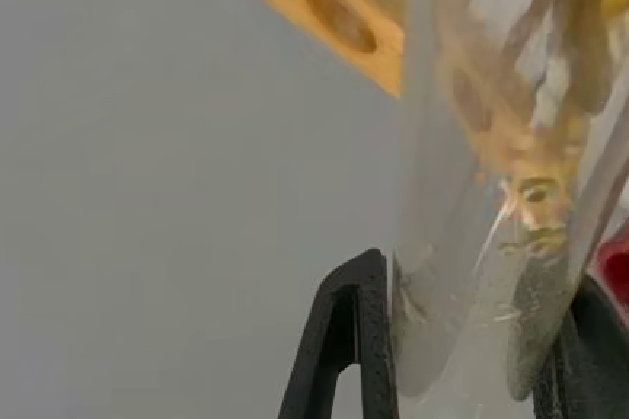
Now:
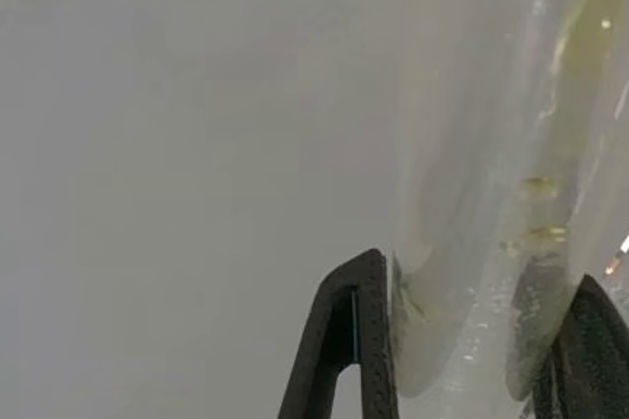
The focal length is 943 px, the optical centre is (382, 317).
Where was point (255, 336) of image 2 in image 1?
out of view
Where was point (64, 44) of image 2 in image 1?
out of view
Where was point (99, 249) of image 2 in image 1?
out of view
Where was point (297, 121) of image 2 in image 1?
[121, 218]
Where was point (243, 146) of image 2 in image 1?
[62, 237]
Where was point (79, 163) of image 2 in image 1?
out of view
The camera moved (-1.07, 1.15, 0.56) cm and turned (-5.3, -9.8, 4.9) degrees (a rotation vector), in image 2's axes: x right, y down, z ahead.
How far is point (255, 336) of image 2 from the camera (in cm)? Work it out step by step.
Match in image 1: out of view, so can't triangulate
Estimated depth ≈ 41.9 cm
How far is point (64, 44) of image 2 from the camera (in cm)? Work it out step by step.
Match in image 1: out of view, so can't triangulate
Estimated depth ≈ 43.2 cm
